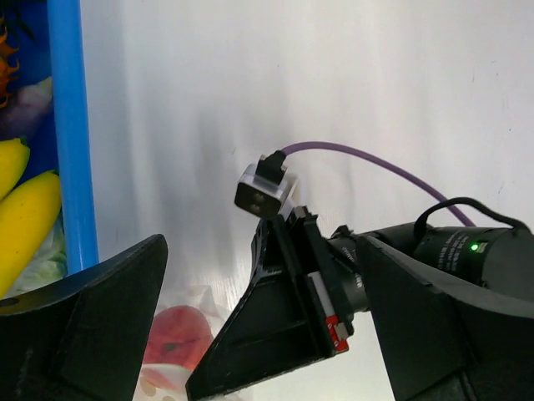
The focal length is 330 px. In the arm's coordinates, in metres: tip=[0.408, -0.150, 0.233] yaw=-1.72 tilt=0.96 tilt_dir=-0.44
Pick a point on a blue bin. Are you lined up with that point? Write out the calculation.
Blue bin: pixel (60, 145)
Where the gripper would land if lowered straight down: (188, 227)
Offset right in the image ≈ -0.100 m
Offset up in the image ≈ 0.057 m
Image right, in the arm's axes = (cos(yaw), sin(yaw)) = (cos(-1.72), sin(-1.72)) = (-0.149, -0.989)
Image up, in the arm's axes = (-sin(yaw), cos(yaw)) = (0.989, -0.149)
Move = offset right × image right + offset up × image up = -0.100 × (-0.149, -0.989) + 0.057 × (0.989, -0.149) = (0.071, 0.090) m
New position = tip + move = (0.408, -0.150) + (0.071, 0.090) = (0.479, -0.060) m
Distance to move = √(0.071² + 0.090²) = 0.115 m
Lined up (within 0.02 m)? 0.115 ≥ 0.02, so no
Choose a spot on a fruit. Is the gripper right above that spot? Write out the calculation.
Fruit: pixel (30, 209)
Where the gripper would land if lowered straight down: (188, 227)
Offset right in the image ≈ -0.118 m
Offset up in the image ≈ 0.017 m
Image right, in the arm's axes = (cos(yaw), sin(yaw)) = (cos(-1.72), sin(-1.72)) = (-0.149, -0.989)
Image up, in the arm's axes = (-sin(yaw), cos(yaw)) = (0.989, -0.149)
Move = offset right × image right + offset up × image up = -0.118 × (-0.149, -0.989) + 0.017 × (0.989, -0.149) = (0.034, 0.114) m
New position = tip + move = (0.408, -0.150) + (0.034, 0.114) = (0.442, -0.036) m
Distance to move = √(0.034² + 0.114²) = 0.119 m
Lined up (within 0.02 m)? 0.119 ≥ 0.02, so no
